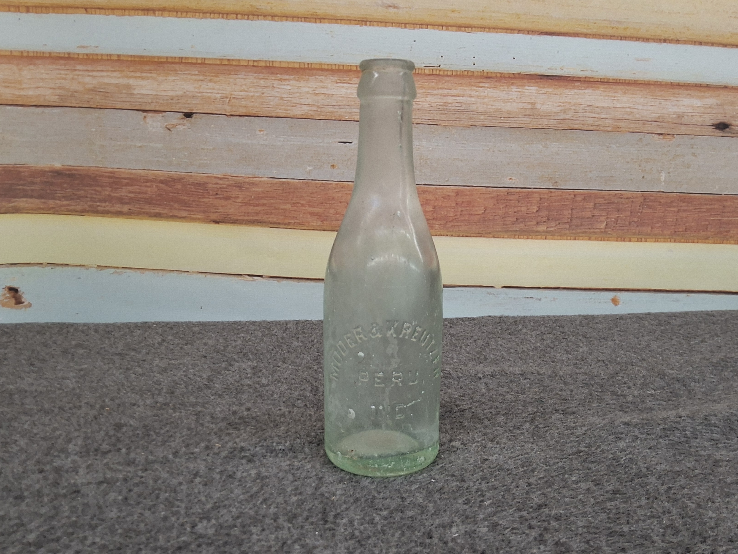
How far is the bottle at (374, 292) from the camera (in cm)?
26.9
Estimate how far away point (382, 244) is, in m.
0.239
